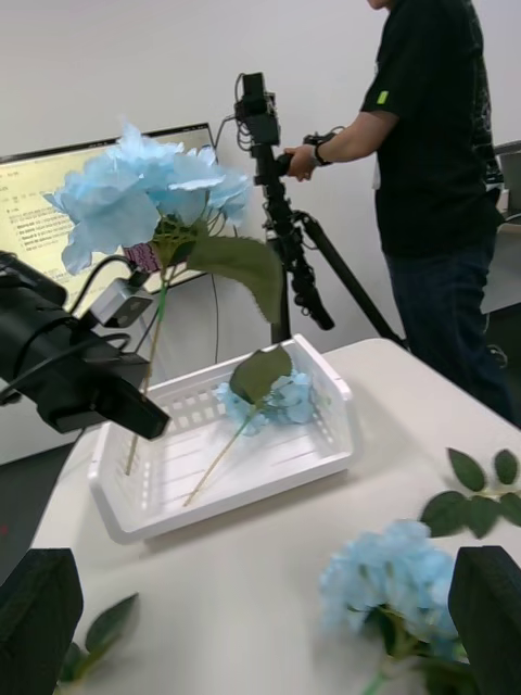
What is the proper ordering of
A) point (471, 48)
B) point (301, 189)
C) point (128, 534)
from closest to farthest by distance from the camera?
point (128, 534) < point (471, 48) < point (301, 189)

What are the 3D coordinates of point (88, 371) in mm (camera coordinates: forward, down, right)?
(355, 19, -139)

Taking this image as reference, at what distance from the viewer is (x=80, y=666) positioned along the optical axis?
1.420 ft

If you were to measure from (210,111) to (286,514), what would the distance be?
177.1cm

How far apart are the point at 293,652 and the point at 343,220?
205.8 cm

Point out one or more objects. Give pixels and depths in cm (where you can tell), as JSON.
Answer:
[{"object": "blue flower", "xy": [152, 200]}, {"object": "tripod", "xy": [288, 216], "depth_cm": 103.8}]

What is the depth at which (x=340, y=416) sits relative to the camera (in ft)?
1.968

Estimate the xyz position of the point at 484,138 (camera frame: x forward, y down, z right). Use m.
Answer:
(1.003, -0.501, 0.546)

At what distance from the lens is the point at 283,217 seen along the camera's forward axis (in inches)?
40.68

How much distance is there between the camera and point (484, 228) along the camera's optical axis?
3.419 feet

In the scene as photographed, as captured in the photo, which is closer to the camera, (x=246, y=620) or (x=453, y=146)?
(x=246, y=620)

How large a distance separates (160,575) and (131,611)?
0.051 metres

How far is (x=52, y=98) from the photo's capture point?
5.478 feet

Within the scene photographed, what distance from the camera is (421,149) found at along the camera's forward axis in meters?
1.003

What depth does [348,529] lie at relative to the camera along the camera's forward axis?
51.3 centimetres

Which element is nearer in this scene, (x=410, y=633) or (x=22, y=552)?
(x=410, y=633)

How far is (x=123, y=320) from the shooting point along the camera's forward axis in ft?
1.255

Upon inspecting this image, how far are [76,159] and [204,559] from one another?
1.588 meters
